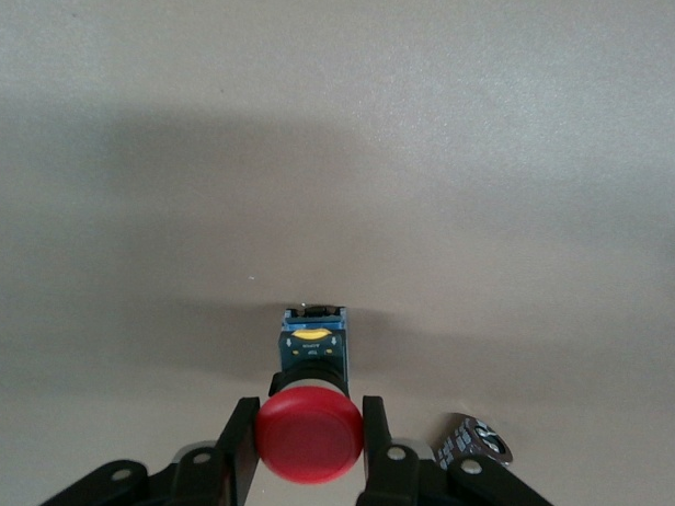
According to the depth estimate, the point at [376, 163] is 19 cm from the camera.
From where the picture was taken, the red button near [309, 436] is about 14 cm away.
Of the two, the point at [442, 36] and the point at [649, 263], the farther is the point at [649, 263].
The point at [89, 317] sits 21 cm from the camera.
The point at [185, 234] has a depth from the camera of 20 cm.
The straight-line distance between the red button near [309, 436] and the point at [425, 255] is 10 cm.
